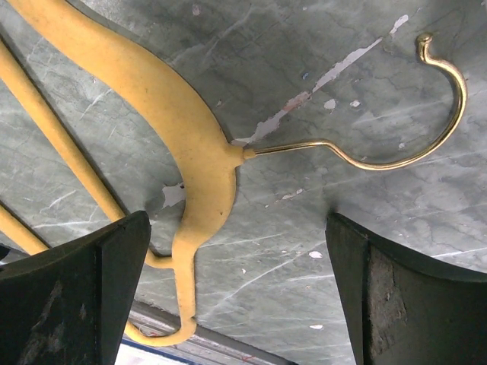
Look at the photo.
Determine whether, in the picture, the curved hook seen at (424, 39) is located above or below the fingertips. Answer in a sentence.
In the picture, the curved hook seen at (424, 39) is above the fingertips.
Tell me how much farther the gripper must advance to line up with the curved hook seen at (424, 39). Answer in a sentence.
The forward distance from the fingertips along the gripper's pointing direction to the curved hook seen at (424, 39) is 0.9cm.
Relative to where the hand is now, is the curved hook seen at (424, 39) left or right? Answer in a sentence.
Relative to the gripper, the curved hook seen at (424, 39) is on the right.
